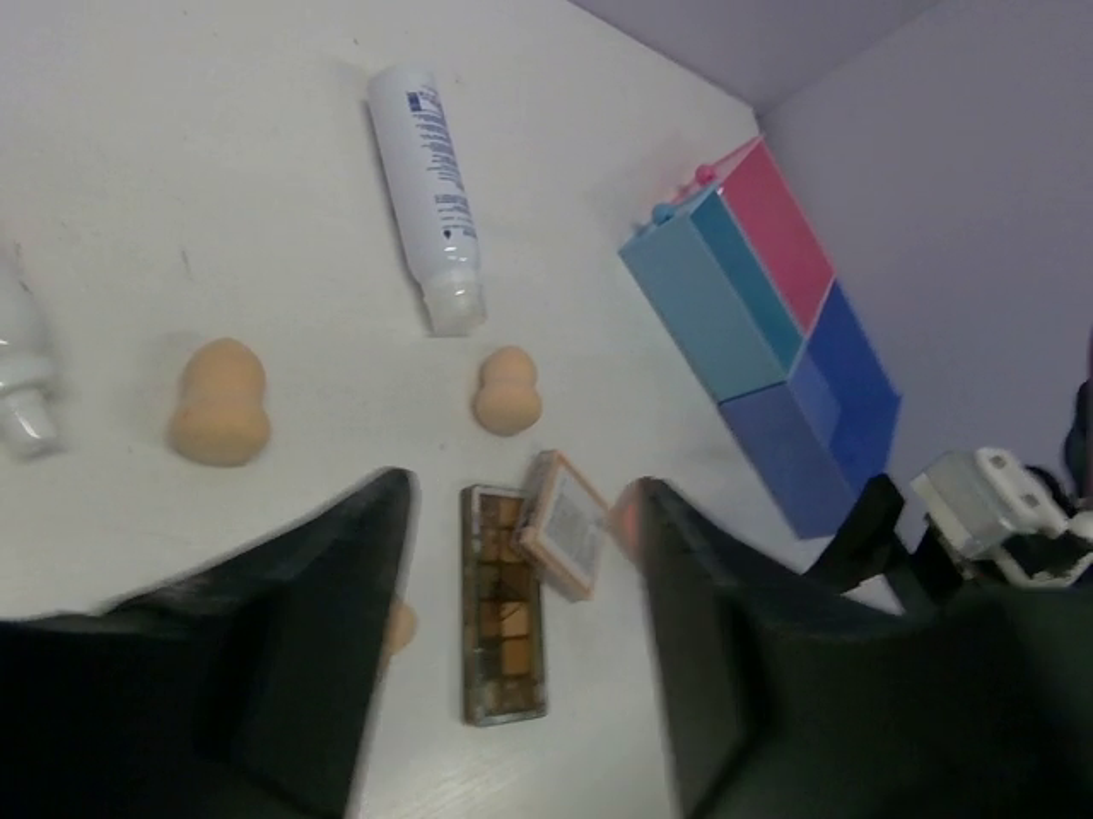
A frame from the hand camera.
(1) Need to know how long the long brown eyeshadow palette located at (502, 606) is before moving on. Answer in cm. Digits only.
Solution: 12.9
